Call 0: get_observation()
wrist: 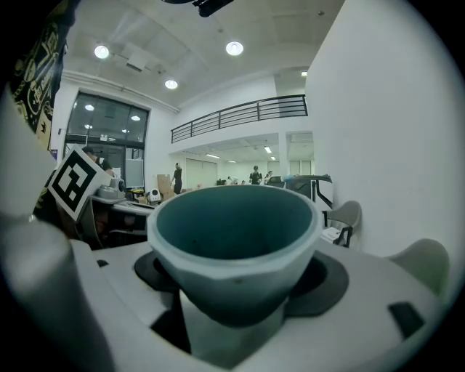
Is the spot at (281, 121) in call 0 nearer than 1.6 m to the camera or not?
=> no
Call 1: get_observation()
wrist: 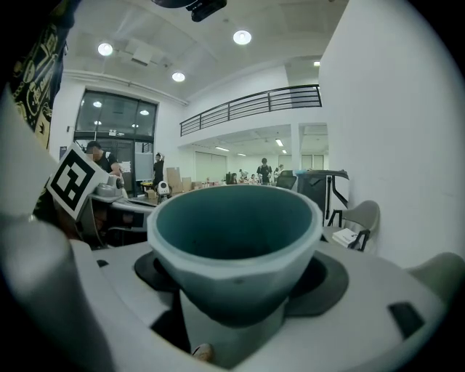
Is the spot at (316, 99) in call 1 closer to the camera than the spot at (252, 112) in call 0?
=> yes
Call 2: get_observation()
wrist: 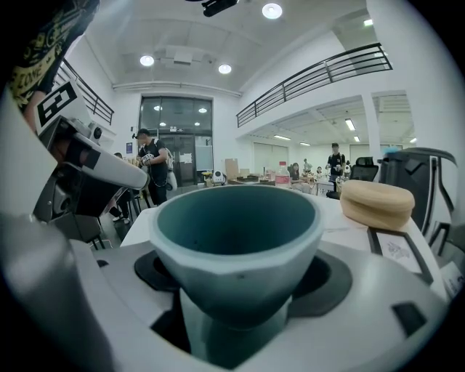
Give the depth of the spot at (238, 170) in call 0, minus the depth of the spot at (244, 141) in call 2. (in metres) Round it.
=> 1.5 m
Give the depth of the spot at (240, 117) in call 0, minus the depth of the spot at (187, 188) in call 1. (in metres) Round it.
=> -2.4 m
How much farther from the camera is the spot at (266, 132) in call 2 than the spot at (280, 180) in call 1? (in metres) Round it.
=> 2.4 m
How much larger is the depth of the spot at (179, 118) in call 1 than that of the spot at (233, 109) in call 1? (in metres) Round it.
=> 1.5 m
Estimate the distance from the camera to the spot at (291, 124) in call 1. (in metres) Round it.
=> 2.6 m
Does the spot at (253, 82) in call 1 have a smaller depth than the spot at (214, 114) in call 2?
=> yes
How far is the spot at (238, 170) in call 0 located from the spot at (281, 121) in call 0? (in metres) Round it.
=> 4.9 m
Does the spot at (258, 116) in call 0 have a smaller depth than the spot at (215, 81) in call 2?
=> yes
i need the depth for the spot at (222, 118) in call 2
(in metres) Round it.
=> 5.3 m
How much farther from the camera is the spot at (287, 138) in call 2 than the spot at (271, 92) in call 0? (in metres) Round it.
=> 2.2 m
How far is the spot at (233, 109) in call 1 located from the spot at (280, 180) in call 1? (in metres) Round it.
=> 3.1 m
